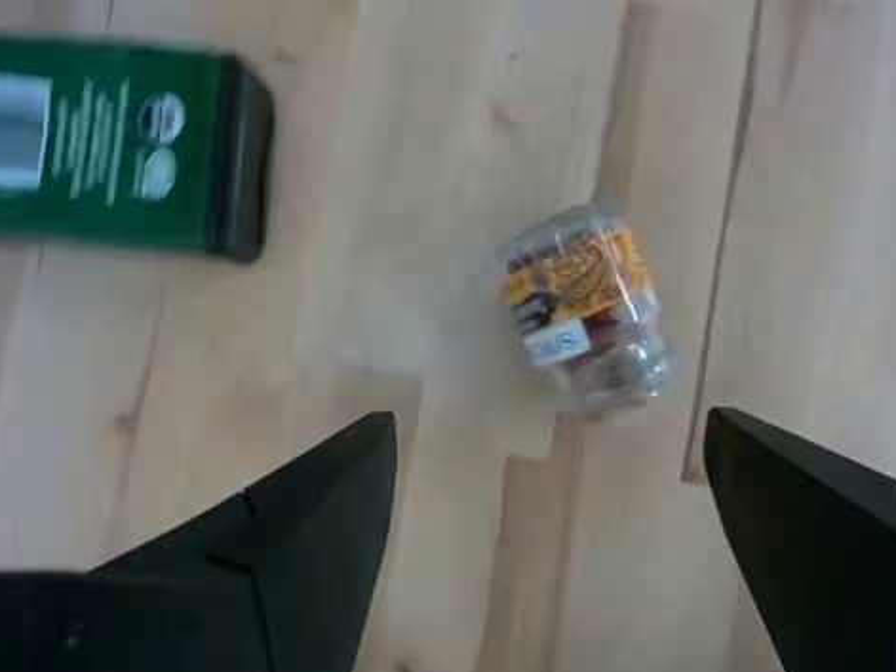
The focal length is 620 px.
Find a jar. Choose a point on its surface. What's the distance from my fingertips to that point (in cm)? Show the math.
Where the fingertips would meet: pixel (567, 445), depth ≈ 10.9 cm
Jar: pixel (579, 286), depth ≈ 16.6 cm
Ahead = object depth - fingertip depth = 16.6 - 10.9 = 5.7 cm
Right of the fingertips ≈ 0.9 cm
Down from the fingertips ≈ -3.3 cm
Straight-line distance = sqrt(ahead^2 + right^2 + down^2) = sqrt(5.7^2 + 0.9^2 + (-3.3)^2) = 6.6 cm
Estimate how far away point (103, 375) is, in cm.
19.7
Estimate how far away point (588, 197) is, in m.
0.203
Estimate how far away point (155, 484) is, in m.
0.197
